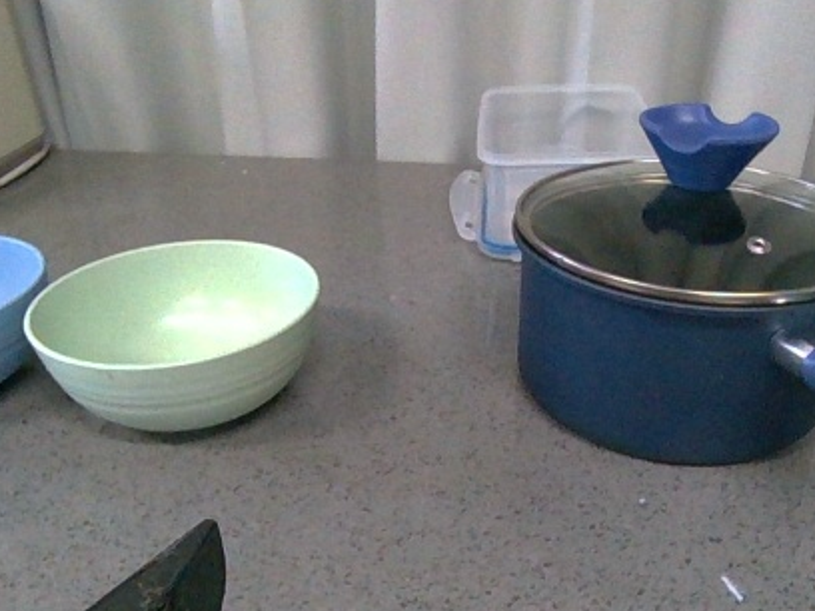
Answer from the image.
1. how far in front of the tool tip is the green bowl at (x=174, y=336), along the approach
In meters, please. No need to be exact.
0.31
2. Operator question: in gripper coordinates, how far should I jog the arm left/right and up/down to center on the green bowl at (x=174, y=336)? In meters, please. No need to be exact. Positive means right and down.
-0.17, 0.13
